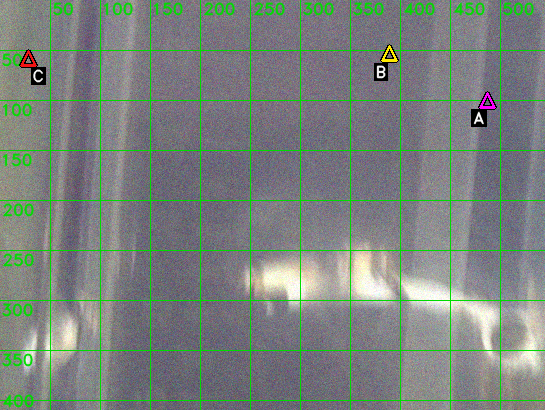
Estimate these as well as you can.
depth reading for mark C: 17.9 cm
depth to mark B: 18.0 cm
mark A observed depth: 18.6 cm
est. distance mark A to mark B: 3.2 cm
